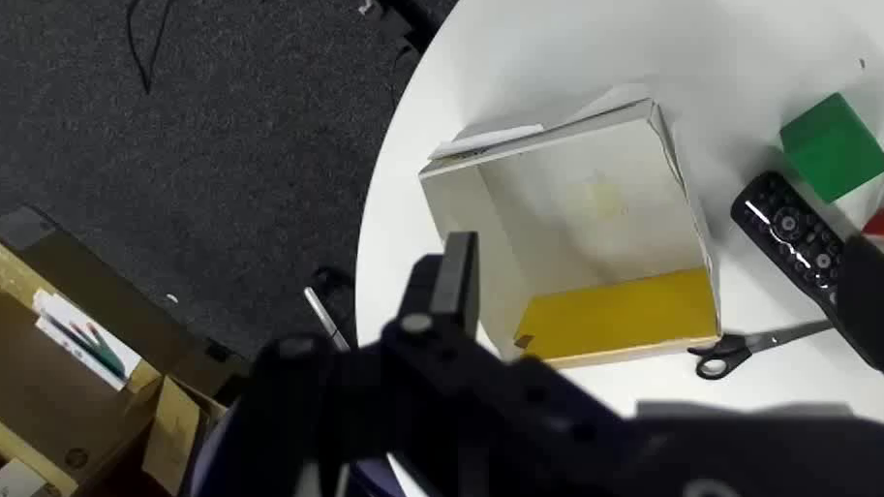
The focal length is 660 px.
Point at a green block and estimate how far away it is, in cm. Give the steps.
Position in the image: (830, 145)
Endpoints: (806, 111), (857, 185)
Size in the image = sqrt((857 - 806)^2 + (185 - 111)^2) = 90 px
Actual size ≈ 6.4 cm
Depth = focal length * actual size / size in the image = 660 * 6.4 / 90 = 46.9 cm
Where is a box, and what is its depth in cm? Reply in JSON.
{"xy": [559, 182], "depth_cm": 56.8}
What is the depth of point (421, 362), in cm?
10.5
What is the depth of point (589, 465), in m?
0.078
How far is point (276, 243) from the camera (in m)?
1.687
